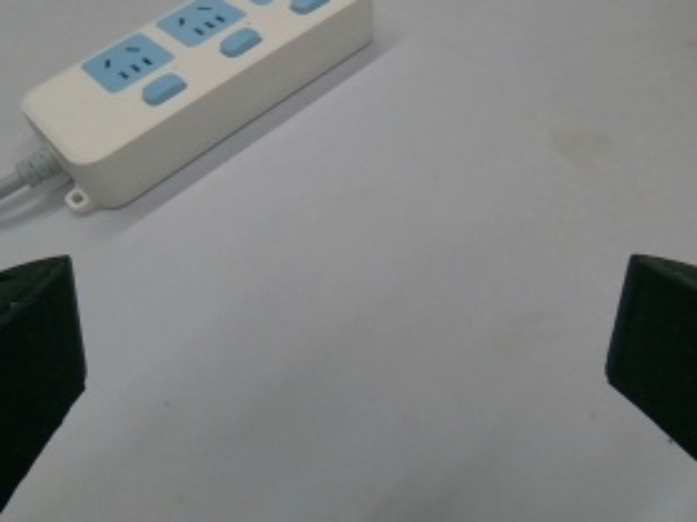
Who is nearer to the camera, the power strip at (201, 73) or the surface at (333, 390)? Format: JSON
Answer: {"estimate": "surface at (333, 390)"}
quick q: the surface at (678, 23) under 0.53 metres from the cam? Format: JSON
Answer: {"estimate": true}
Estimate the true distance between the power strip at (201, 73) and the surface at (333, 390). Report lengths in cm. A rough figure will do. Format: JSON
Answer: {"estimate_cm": 15}
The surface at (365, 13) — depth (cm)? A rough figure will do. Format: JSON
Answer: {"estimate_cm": 27}
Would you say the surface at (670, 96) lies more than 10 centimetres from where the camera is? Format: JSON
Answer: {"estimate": true}
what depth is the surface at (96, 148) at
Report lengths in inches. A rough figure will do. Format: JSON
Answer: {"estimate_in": 8}
